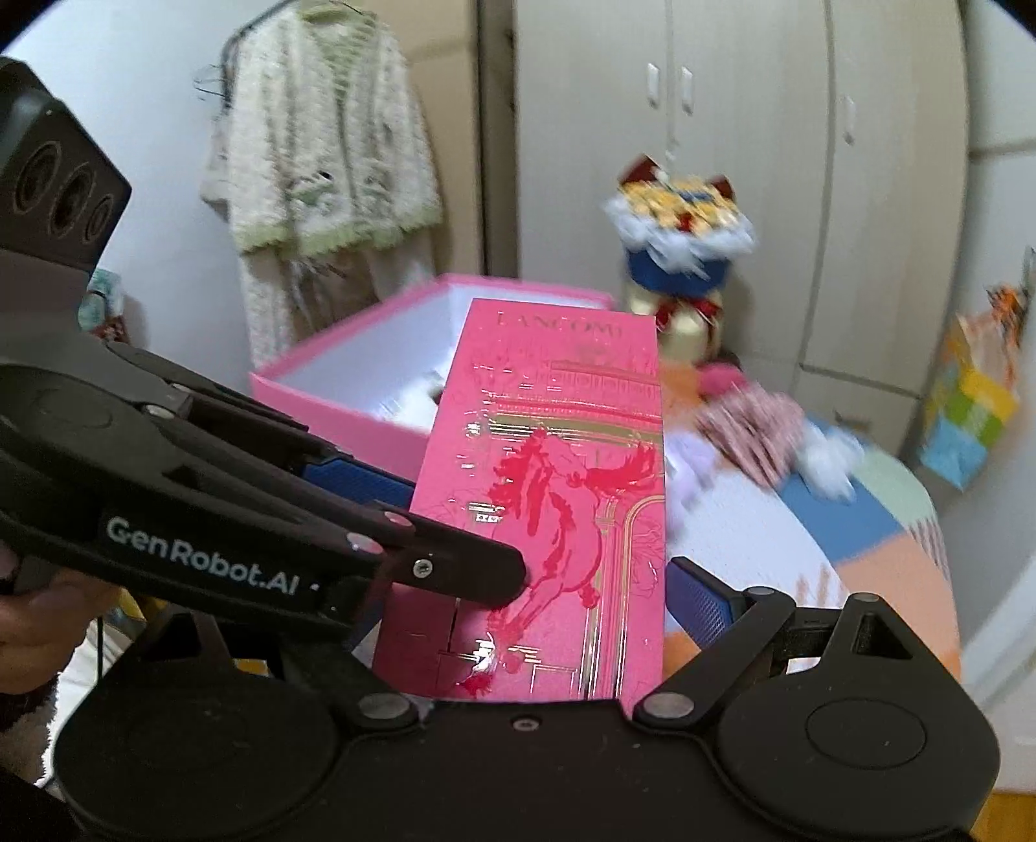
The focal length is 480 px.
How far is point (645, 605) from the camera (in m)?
0.14
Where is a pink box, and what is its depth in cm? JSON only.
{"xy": [544, 448], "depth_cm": 16.9}
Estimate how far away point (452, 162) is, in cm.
112.5
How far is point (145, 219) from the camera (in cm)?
96.8
